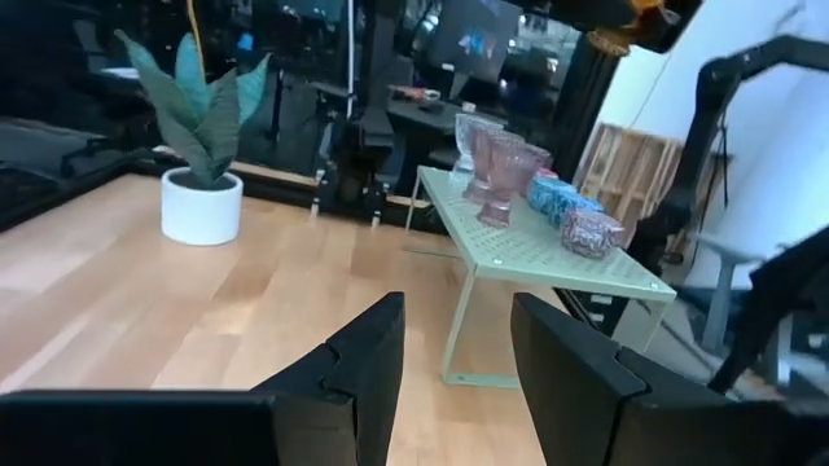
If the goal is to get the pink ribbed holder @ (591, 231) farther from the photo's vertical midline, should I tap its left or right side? left
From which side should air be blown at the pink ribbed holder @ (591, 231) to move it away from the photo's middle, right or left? left
